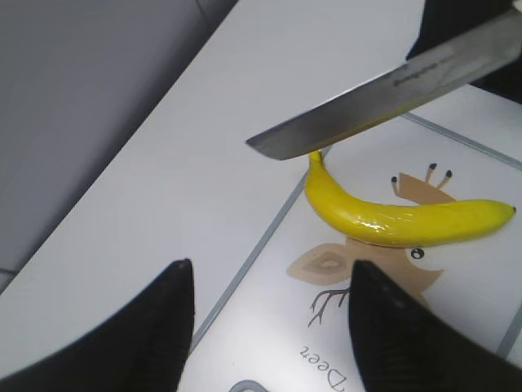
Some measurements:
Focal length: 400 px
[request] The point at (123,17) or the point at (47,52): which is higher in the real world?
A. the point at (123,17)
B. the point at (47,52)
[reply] B
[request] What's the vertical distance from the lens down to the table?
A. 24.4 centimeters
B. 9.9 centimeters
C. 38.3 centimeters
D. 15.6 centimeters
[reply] C
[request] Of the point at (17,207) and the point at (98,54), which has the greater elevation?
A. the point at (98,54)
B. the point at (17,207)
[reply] A
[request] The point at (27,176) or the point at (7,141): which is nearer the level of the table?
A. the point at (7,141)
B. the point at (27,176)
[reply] B
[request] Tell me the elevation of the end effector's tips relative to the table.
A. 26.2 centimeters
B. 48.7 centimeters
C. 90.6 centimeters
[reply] A
